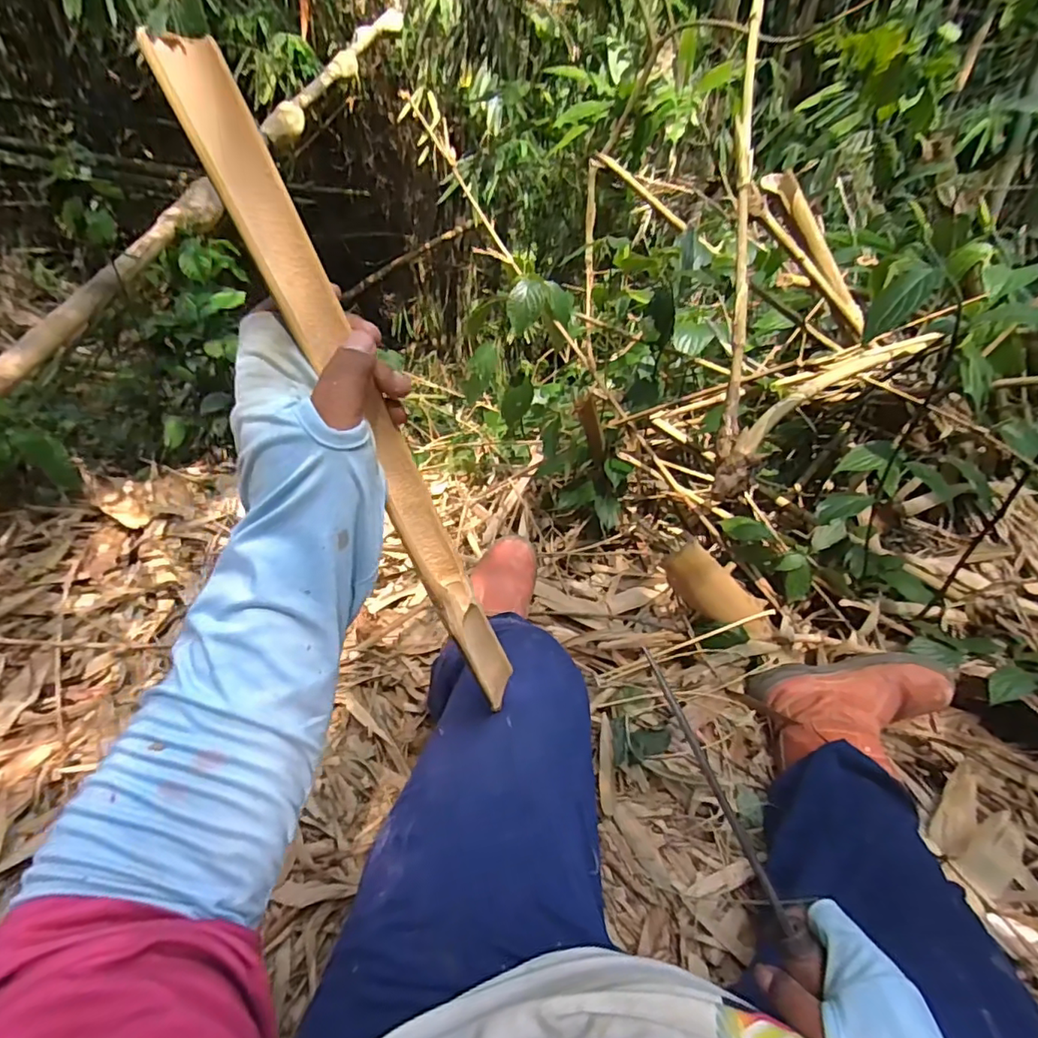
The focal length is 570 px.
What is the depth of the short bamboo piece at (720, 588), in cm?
91.4
